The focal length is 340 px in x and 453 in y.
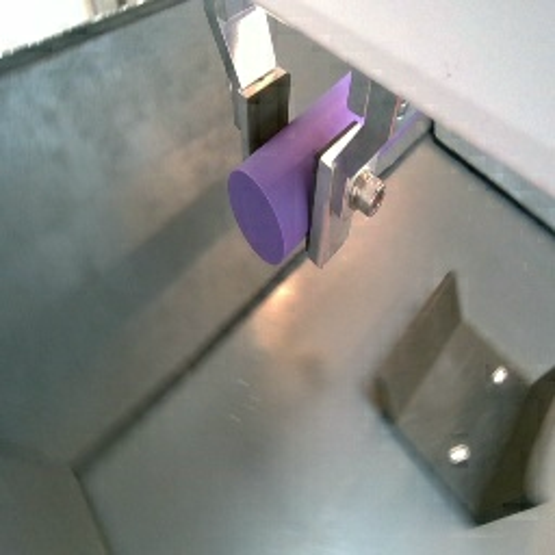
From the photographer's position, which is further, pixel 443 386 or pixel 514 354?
pixel 514 354

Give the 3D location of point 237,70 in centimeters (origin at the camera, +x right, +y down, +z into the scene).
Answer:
(-1.3, -5.9, 12.8)

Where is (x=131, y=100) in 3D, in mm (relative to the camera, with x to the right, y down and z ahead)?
(-109, -105, 263)

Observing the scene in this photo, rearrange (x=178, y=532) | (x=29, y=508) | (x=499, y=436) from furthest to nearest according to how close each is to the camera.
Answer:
(x=499, y=436)
(x=178, y=532)
(x=29, y=508)

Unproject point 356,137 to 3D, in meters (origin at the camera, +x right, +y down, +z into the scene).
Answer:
(0.028, -0.035, 0.111)

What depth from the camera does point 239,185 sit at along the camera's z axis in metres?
0.133

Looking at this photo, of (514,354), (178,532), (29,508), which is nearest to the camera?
(29,508)

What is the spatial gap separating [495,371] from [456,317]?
1.86 inches

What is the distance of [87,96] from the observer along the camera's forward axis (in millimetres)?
247

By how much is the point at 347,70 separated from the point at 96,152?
0.279 meters

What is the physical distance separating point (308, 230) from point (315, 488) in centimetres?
18.2

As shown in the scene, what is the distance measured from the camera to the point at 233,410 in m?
0.282

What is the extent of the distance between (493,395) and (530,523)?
0.241ft

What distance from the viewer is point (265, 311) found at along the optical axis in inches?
12.92

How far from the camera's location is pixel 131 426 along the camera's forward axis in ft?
0.888

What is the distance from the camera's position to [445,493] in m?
0.262

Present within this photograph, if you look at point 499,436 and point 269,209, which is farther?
point 499,436

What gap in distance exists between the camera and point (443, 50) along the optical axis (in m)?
0.060

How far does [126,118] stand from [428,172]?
36.0 cm

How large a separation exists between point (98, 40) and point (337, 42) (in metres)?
0.245

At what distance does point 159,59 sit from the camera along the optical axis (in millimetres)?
275

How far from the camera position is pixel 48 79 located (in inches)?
9.18

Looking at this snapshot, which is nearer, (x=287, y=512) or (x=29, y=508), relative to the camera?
(x=29, y=508)
